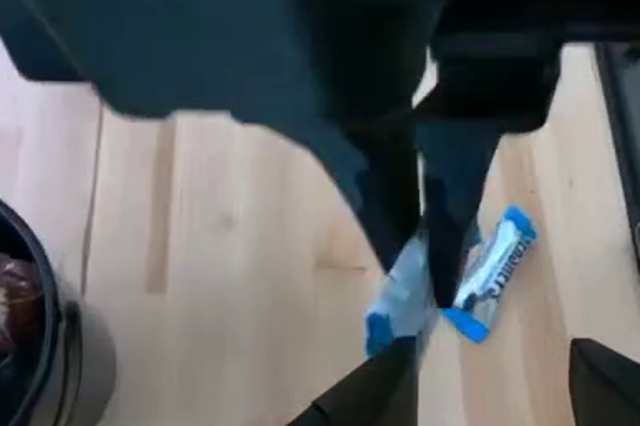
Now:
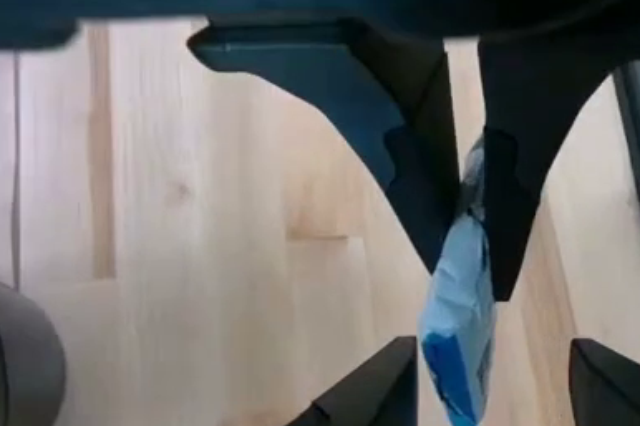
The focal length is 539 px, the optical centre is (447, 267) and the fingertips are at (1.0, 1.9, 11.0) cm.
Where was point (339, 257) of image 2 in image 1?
[356, 283]
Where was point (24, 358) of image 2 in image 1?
[92, 351]
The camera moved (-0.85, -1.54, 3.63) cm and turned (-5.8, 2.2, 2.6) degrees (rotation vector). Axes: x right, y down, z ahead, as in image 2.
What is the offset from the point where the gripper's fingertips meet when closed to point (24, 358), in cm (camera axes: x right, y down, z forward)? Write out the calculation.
Match in image 1: (92, 351)
Lens distortion: small
Without the rotation = (92, 351) rotated by (5.8, -2.2, -2.6) degrees = (69, 314)
Shift in x = 69 - 24 = 45 px
Pixels from centre = 69 - 447 = -378 px
Depth = (focal length × move right - pixels from centre × move ahead) / shift = (539 × (-0.85) - (-378) × 3.63) / 45 = (-458.15 - (-1372.14)) / 45 = 913.99 / 45 = 20.3 cm
Right of the camera ≈ -16.2 cm
Down from the camera ≈ 3.5 cm
Offset = (right, down, depth) - fingertips = (-16.2, 3.5, 20.3) - (1.0, 1.9, 11.0) = (-17.2, 1.6, 9.3) cm
Would the fingertips close on that exact spot? no
